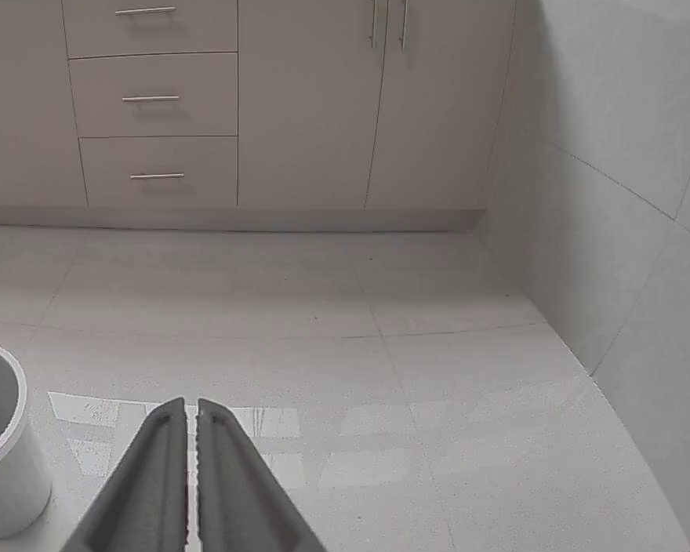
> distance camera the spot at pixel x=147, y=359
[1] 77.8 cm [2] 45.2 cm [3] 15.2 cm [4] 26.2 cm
1
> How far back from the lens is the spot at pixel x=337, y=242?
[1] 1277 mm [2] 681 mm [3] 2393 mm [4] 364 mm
1
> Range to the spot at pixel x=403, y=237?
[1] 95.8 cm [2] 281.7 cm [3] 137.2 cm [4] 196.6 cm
3
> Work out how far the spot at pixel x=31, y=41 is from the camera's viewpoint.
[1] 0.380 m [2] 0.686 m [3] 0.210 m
2
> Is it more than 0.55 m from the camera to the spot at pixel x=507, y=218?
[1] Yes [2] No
1
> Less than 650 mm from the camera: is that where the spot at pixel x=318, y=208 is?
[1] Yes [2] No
2
